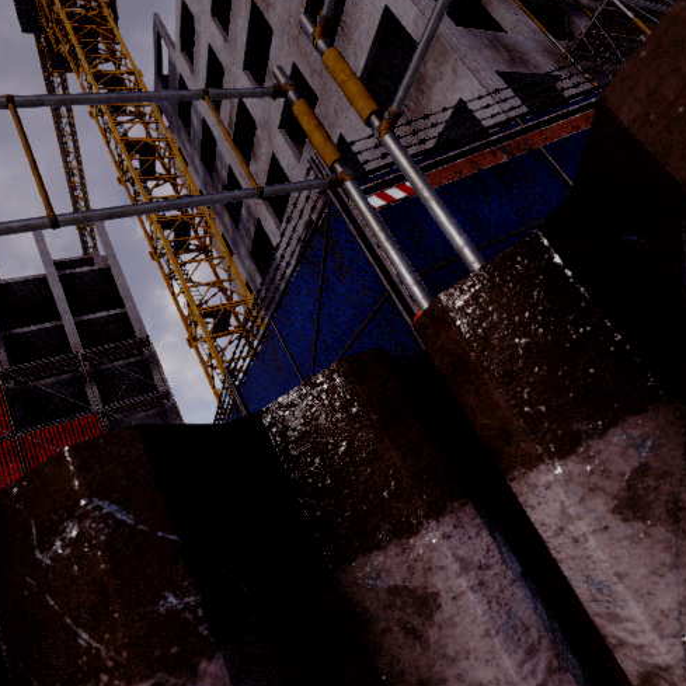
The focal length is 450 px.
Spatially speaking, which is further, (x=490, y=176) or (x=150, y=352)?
(x=150, y=352)

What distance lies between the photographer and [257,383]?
6.47 meters

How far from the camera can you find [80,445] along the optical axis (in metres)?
0.68

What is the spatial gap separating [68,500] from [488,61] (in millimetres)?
14213

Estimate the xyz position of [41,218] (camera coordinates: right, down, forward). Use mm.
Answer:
(-827, -338, 1266)

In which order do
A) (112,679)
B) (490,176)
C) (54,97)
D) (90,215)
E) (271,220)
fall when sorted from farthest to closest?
1. (271,220)
2. (490,176)
3. (54,97)
4. (90,215)
5. (112,679)

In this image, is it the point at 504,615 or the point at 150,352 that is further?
the point at 150,352

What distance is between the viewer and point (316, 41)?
5.65 feet

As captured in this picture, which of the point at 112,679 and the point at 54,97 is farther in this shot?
the point at 54,97

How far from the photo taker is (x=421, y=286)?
1.52m

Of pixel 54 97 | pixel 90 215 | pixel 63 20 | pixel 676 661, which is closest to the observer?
pixel 676 661

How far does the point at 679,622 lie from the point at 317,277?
14.1 ft

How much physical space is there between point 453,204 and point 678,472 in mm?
3824

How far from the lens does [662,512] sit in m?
0.67

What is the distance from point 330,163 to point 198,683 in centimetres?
163

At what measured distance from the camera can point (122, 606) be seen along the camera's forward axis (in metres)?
0.59

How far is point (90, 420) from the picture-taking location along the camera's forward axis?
2503cm

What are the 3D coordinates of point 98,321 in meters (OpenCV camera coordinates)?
(-16.84, -1.35, 31.33)

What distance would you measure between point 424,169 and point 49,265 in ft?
114

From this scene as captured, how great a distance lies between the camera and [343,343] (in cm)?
459

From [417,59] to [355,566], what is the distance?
1.37 metres

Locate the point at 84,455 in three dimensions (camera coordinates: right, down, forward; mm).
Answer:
(-391, 172, 673)

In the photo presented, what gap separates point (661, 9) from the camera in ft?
44.7
